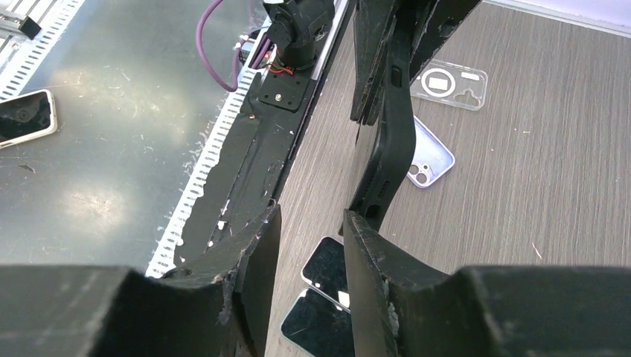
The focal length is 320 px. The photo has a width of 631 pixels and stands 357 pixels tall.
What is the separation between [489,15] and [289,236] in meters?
0.533

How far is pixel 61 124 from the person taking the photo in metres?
0.513

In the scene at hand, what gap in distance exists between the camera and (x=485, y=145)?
0.504 meters

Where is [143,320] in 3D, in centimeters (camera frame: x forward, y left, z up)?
(3.9, 2.1, -1.7)

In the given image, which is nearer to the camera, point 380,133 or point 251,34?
point 380,133

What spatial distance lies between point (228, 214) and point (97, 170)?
21.7 centimetres

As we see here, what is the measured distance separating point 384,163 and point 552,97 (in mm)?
559

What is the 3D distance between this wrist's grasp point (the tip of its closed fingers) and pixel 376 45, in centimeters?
10.7

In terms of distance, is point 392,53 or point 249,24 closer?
point 392,53

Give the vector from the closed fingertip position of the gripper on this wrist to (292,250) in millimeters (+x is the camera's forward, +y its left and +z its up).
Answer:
(307, 32, -83)

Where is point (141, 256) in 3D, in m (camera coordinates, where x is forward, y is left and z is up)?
(0.451, 0.249, -0.108)

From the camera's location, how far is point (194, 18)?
1.904 ft

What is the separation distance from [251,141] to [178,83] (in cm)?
16.8

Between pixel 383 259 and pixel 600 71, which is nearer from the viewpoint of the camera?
pixel 383 259

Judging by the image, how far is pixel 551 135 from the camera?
1.668 ft

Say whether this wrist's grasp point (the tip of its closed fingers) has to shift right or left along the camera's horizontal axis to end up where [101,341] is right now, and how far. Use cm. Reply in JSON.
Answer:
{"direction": "left", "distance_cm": 1.8}

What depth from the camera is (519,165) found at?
19.42 inches

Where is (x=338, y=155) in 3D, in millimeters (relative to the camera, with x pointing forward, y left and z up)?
(500, -34, 38)

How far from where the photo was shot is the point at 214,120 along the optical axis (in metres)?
0.517

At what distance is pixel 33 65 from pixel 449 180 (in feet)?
2.362

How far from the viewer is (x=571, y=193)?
48.0cm

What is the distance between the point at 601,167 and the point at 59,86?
0.884m

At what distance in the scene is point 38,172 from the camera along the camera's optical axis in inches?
19.24

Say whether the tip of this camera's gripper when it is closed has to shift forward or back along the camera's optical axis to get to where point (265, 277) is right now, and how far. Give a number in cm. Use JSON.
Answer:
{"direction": "back", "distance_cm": 4.3}

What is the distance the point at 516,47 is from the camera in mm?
560

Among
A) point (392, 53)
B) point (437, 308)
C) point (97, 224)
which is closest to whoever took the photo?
point (437, 308)

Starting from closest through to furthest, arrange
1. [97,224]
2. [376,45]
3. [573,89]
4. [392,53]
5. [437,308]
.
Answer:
[437,308] < [392,53] < [376,45] < [97,224] < [573,89]
